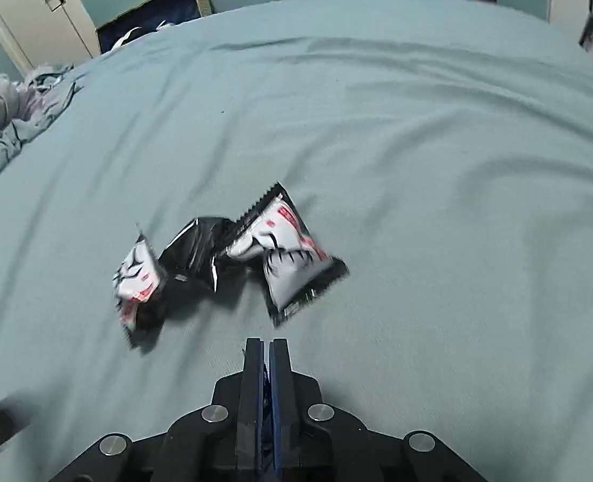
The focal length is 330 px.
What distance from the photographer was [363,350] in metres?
0.17

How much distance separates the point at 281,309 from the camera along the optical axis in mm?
182

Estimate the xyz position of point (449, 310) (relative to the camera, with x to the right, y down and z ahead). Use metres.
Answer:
(0.086, 0.037, 0.167)

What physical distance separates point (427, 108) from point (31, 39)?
268.9 cm

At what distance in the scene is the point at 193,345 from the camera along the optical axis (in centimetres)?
18.2

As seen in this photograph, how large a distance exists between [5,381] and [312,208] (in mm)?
300

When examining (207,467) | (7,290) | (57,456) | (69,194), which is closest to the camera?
(207,467)

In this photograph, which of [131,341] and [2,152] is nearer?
[131,341]

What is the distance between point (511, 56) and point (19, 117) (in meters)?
0.94

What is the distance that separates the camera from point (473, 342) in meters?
0.15

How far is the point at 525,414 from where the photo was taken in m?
0.12

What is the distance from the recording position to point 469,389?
141 mm

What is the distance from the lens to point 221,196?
0.25 meters

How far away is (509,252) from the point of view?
178mm

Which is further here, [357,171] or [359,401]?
[357,171]

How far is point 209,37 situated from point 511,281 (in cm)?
58.3

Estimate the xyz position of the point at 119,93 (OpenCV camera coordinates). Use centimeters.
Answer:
(-28.3, -25.1, 45.0)

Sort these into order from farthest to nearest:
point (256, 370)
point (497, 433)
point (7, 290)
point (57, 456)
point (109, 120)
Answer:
1. point (109, 120)
2. point (7, 290)
3. point (57, 456)
4. point (497, 433)
5. point (256, 370)

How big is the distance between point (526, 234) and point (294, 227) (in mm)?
155

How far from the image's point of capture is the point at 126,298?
0.578 ft

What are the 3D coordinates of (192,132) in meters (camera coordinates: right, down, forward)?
(-0.103, -0.112, 0.313)

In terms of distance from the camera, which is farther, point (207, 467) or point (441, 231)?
point (441, 231)

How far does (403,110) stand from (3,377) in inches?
17.04
